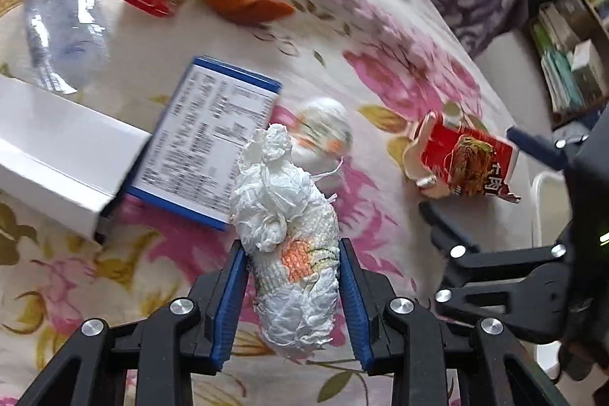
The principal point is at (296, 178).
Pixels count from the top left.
Question: Hey, could you tell me where the orange scrap sits relative to the gripper camera? Give me x, y, z in millimetres, with the axes defined as x right, y down, z forward.
Answer: (-35, -125, 195)

Question: Using a camera-centered coordinate system with x right, y down, z forward, where is the crumpled white paper wad, in millimetres?
Answer: (-2, 17, 105)

